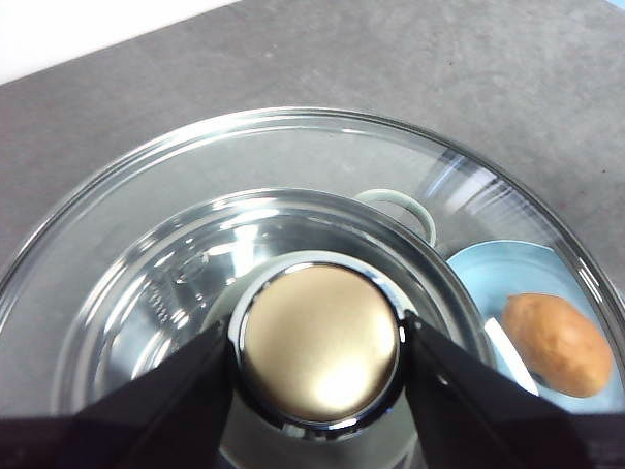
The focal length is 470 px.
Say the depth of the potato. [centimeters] 36.5 centimetres.
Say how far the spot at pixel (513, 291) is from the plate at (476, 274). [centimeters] 3.7 centimetres.
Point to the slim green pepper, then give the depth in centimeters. Not found.
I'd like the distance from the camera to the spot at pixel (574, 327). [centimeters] 36.8 centimetres.
